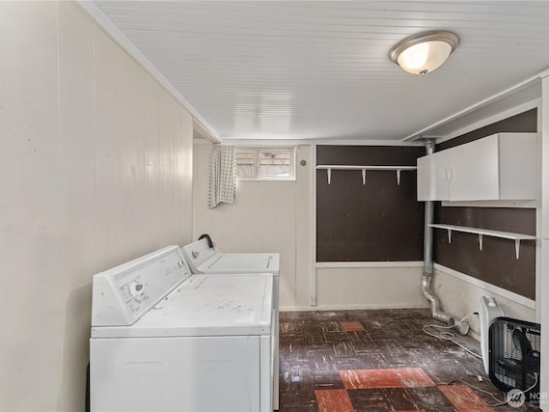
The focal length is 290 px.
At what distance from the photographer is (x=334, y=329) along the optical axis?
3.15 meters

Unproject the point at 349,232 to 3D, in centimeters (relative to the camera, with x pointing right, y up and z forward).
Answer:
(99, -34, 374)

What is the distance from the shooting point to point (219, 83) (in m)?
1.94

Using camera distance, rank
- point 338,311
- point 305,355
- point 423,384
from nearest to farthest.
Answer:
point 423,384, point 305,355, point 338,311

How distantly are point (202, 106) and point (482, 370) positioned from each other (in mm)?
3159

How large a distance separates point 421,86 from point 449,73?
8.7 inches

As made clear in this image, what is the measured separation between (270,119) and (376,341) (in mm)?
2423

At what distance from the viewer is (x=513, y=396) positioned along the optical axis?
1945 millimetres

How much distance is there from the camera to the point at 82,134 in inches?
42.8

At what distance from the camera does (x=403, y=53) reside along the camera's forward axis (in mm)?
1432

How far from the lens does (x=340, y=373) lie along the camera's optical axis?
2309 millimetres

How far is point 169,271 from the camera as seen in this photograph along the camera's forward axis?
1.49m

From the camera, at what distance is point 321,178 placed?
3756 mm

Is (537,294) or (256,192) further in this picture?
(256,192)

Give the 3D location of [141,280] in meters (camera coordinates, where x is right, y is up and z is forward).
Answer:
(-0.55, -0.31, 1.22)

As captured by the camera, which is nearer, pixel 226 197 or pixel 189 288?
pixel 189 288

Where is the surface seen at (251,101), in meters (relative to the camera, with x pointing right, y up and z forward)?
(-0.18, 0.83, 2.31)

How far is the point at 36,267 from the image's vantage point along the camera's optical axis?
2.91 feet

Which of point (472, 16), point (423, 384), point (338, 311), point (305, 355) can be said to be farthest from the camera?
point (338, 311)

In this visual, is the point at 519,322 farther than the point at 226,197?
No

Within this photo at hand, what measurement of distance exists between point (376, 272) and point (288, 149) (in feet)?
6.53

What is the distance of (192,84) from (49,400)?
176 cm

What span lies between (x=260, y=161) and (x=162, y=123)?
2.08 metres
